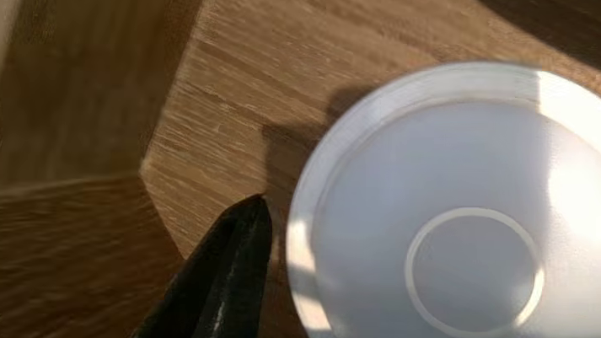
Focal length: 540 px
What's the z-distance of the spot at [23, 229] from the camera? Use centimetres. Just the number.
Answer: 14.6
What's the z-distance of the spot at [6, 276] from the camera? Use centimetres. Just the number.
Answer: 13.5
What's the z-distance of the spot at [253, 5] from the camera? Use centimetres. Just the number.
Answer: 17.5
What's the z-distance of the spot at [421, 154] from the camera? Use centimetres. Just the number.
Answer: 8.9
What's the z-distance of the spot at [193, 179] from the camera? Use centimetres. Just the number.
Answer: 18.7
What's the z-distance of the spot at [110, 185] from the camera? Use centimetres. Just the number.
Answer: 18.0
